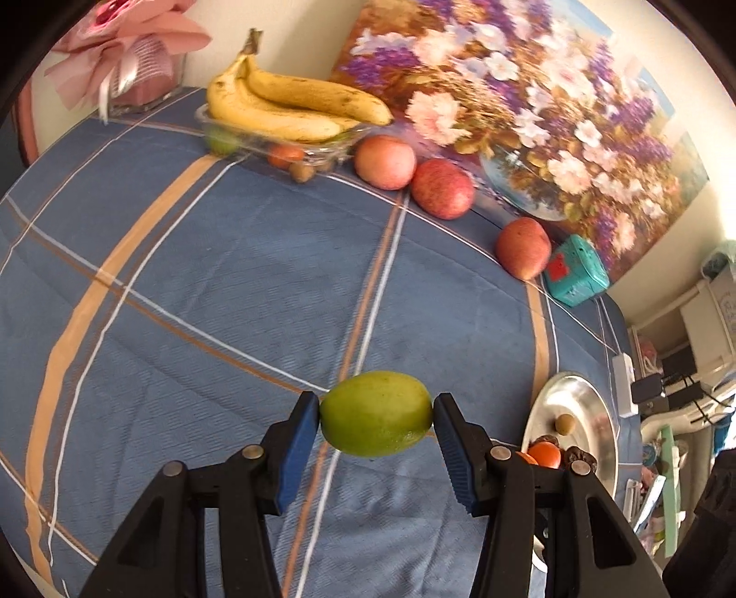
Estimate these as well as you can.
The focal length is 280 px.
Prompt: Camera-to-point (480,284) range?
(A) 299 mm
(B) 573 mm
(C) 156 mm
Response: A

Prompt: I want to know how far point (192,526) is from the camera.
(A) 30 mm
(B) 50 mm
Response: B

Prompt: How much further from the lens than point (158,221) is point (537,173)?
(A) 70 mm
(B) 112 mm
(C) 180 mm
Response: B

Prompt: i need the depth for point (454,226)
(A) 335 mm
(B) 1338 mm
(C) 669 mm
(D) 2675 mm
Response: A

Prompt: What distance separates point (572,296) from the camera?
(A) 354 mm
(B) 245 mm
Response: A

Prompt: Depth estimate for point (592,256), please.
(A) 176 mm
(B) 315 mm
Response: B

